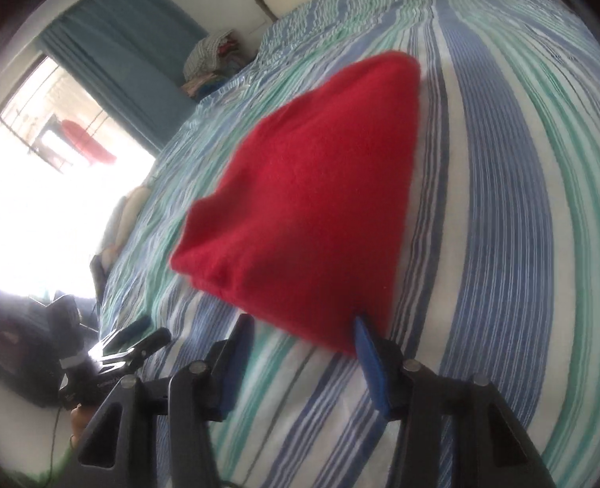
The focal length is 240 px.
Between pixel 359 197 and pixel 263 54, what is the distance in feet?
4.723

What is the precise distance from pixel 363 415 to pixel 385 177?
0.408 ft

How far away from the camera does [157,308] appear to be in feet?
0.810

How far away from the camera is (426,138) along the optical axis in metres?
0.142

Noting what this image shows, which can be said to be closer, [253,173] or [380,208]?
[380,208]

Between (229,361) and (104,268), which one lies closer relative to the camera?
(229,361)

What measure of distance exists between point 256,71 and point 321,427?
112.5 centimetres

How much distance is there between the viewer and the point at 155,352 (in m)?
0.207

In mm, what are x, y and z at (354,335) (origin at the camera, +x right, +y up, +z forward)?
(25, -42, 105)

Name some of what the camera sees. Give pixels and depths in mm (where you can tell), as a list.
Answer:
- bright window (41, 163)
- red garment (319, 203): 132 mm
- blue curtain (120, 56)

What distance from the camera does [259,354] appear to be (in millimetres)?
135

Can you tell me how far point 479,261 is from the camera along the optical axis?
0.089 metres

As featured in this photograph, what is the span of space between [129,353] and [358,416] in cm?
20.7

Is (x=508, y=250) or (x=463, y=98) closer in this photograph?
(x=508, y=250)

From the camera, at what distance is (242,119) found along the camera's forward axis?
1.380 ft

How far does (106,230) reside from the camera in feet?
1.976

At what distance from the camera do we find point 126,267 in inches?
16.85

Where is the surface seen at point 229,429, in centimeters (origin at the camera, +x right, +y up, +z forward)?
(-4.5, -11.7, 11.8)
